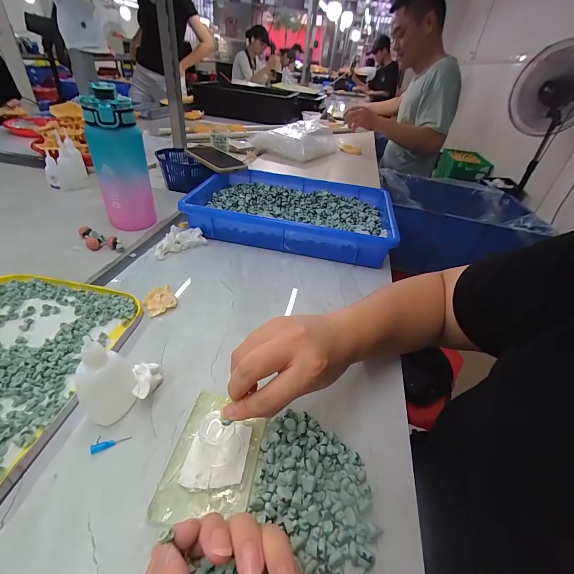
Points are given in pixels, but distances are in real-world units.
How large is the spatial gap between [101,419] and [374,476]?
0.780 feet

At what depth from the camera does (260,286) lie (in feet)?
1.471

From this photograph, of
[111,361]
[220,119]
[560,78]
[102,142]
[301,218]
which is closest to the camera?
[111,361]

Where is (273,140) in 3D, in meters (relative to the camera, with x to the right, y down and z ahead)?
(-0.046, -0.504, 1.039)

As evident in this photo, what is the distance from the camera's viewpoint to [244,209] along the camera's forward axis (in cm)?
60.7

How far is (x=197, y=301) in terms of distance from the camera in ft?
1.338

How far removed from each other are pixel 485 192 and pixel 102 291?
1.408 metres

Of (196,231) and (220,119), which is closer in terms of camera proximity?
(196,231)

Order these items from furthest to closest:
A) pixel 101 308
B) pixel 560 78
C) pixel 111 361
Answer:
pixel 560 78 → pixel 101 308 → pixel 111 361

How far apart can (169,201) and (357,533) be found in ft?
2.124

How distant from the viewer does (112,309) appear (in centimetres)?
36.7

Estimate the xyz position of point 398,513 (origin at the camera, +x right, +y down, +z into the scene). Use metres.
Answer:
(0.087, 0.175, 0.234)

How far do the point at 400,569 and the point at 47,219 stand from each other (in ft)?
2.276

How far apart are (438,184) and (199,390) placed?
1.300 m

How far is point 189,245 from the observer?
509 millimetres

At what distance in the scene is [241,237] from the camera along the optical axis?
0.528 meters

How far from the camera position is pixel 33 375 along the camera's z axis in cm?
28.6

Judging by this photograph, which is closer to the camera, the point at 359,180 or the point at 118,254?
the point at 118,254

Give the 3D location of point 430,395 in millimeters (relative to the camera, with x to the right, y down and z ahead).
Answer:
(328, 248, 689)

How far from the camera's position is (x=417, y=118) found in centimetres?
123.6

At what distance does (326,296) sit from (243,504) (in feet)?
0.910

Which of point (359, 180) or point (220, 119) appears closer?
point (359, 180)

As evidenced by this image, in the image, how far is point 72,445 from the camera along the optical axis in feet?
0.816
